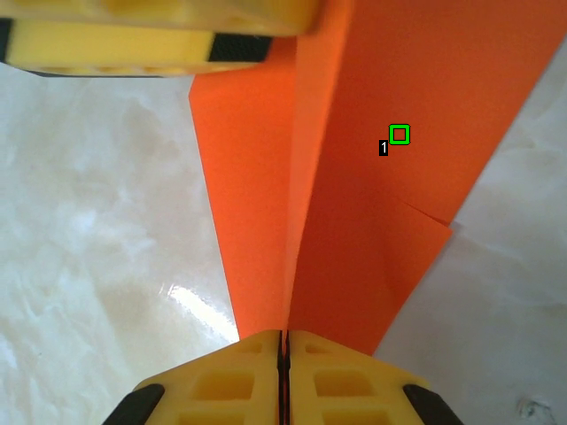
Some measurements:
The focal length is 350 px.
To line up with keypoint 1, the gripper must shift right.
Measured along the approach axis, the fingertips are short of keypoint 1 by 28 millimeters.
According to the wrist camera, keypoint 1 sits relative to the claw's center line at 51 millimeters up.
